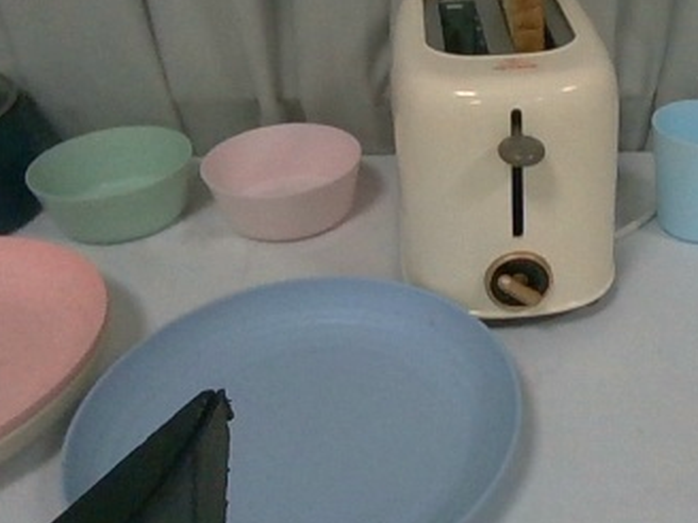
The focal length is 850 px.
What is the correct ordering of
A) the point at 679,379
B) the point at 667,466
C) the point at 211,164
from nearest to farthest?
the point at 667,466
the point at 679,379
the point at 211,164

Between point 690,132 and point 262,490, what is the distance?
0.38 m

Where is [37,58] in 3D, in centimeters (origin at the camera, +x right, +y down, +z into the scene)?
(-24.4, -16.2, 70.0)

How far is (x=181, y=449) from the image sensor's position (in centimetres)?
9.1

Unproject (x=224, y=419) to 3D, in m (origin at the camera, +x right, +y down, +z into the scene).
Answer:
(-0.014, 0.019, 0.106)

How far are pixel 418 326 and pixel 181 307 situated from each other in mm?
164

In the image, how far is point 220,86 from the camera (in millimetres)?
705

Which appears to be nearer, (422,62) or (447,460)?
(447,460)

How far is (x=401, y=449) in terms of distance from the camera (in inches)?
17.53

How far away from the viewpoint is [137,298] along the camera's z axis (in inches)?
23.33

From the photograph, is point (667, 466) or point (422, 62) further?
point (422, 62)

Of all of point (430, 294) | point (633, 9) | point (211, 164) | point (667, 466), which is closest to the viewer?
point (667, 466)

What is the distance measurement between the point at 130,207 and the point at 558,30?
327 millimetres

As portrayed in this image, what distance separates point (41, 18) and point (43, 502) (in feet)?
1.28

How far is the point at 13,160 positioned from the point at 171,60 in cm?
13.9

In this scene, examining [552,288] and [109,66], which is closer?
[552,288]

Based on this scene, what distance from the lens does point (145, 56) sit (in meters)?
0.69

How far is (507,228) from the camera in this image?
0.47 m

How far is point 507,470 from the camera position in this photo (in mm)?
431

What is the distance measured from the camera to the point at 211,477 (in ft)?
0.33

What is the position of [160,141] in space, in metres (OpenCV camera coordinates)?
(-0.149, -0.097, 0.703)

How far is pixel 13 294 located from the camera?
23.38 inches

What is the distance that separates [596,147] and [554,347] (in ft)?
0.41
